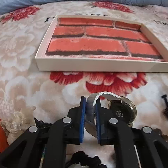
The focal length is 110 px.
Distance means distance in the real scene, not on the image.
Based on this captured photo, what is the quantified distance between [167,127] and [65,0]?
839mm

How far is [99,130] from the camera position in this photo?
0.236 ft

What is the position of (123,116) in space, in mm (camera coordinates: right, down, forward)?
(52, 44, 134)

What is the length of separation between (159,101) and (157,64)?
8.2cm

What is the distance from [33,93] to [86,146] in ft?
0.401

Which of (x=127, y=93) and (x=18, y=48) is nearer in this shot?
(x=127, y=93)

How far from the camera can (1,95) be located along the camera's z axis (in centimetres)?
16.5

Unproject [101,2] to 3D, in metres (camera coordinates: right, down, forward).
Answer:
(0.112, -0.560, 0.604)

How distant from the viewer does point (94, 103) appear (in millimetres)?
110

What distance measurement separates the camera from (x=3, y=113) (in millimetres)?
147

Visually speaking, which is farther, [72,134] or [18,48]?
[18,48]

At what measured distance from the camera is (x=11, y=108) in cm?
15.5

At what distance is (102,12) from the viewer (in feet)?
1.454

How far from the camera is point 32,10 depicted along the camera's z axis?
48.6 cm

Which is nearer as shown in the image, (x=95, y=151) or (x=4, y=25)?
(x=95, y=151)

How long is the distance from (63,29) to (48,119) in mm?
277

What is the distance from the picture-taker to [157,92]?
19.0 cm
